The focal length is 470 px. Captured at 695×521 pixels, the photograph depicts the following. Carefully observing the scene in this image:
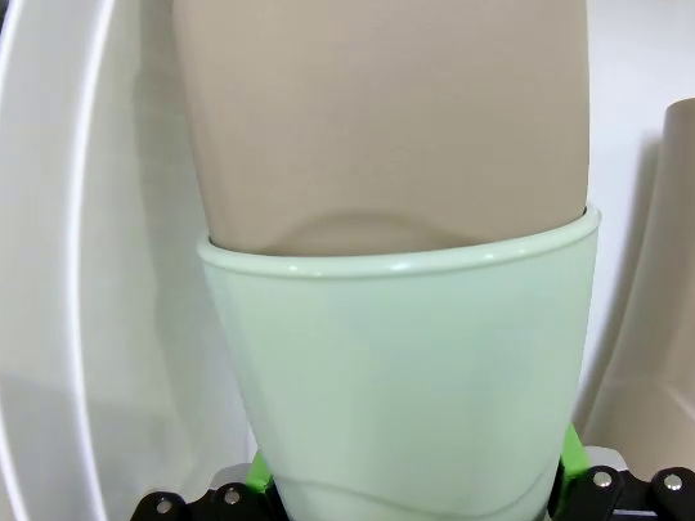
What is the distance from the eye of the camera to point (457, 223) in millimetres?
64

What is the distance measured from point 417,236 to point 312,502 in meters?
0.059

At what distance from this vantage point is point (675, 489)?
0.246 ft

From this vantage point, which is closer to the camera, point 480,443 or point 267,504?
point 480,443

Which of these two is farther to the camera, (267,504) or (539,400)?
(267,504)

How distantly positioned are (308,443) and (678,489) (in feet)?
0.267

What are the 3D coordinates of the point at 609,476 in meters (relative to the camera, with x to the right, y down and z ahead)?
(0.058, 0.048, 0.085)

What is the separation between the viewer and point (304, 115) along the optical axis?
6.0 centimetres

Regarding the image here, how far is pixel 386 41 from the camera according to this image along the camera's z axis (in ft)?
0.179

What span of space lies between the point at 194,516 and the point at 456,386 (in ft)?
0.226

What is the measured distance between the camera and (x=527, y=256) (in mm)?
63

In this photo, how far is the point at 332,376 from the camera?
69 millimetres

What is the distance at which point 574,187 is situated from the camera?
6.9 cm

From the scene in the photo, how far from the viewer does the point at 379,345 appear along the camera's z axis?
0.215 feet

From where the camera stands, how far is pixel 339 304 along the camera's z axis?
2.51 inches

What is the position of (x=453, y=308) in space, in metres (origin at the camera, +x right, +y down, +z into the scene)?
(0.015, 0.007, 0.063)

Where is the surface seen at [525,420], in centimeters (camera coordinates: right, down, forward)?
(3.2, 2.8, 7.5)

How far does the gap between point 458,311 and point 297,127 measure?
1.32 inches

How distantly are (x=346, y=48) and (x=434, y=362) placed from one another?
45 mm

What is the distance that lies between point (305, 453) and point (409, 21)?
72 millimetres

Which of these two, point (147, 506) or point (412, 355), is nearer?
point (412, 355)
